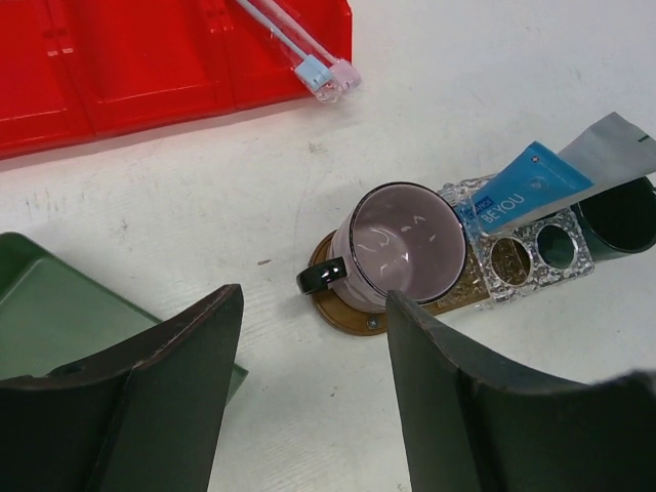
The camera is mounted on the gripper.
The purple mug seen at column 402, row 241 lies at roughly 36 centimetres from the camera.
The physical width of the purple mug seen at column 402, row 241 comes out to 8 centimetres.
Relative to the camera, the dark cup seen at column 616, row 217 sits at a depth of 37 centimetres.
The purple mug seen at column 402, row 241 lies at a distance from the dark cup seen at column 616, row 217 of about 21 centimetres.
